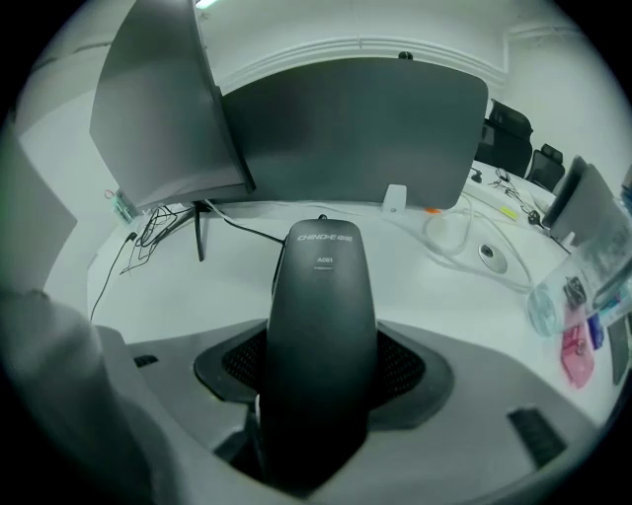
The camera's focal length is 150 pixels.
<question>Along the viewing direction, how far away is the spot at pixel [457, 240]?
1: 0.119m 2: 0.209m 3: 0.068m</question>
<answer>2: 0.209m</answer>
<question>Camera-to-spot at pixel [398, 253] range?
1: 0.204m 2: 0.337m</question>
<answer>1: 0.204m</answer>
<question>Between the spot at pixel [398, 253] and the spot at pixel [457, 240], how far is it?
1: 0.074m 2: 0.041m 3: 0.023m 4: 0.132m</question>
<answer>4: 0.132m</answer>
